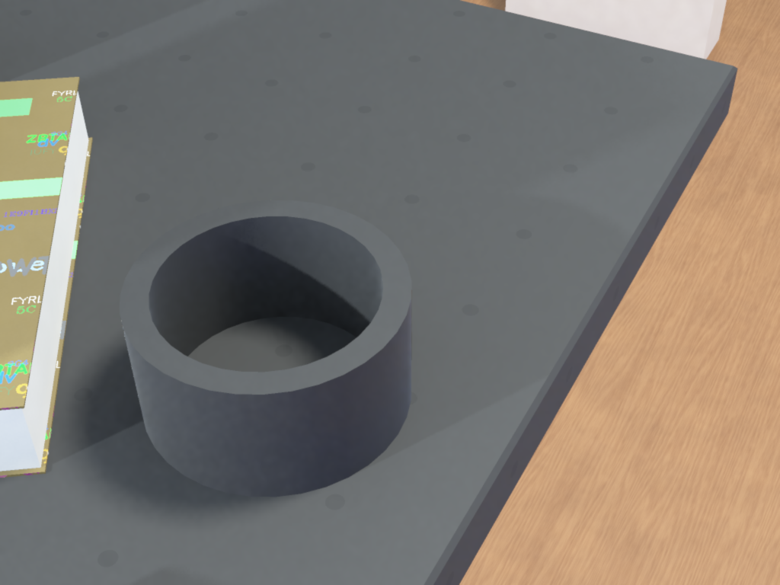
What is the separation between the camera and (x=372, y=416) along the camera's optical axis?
0.374 metres

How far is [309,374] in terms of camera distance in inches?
13.84

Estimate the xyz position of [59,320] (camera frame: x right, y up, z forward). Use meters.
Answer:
(-0.123, -0.010, 0.435)

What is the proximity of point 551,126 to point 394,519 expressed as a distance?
0.762 feet

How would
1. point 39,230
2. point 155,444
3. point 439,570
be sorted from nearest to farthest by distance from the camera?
point 439,570 < point 155,444 < point 39,230

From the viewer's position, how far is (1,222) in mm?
433

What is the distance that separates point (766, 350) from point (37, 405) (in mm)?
1275

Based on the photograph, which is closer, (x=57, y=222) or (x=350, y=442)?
(x=350, y=442)

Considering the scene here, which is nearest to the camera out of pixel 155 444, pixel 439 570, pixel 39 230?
pixel 439 570

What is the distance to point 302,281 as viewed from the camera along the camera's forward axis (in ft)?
1.405

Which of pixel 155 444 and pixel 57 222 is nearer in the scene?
pixel 155 444

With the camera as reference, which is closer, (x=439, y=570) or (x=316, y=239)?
(x=439, y=570)

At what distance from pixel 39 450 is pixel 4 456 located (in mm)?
12

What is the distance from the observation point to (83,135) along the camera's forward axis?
51.6 cm

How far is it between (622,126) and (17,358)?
0.954 feet

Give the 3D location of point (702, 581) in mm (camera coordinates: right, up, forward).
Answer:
(334, -309, 1253)

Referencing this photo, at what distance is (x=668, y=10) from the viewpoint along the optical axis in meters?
1.995

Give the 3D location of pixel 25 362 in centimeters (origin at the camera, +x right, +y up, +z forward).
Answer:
(-11.8, -2.3, 37.8)

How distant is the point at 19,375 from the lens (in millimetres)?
374

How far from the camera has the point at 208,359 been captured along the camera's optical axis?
0.424m

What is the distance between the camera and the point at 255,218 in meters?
0.409

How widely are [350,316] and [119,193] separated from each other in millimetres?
134

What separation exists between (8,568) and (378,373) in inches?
5.03
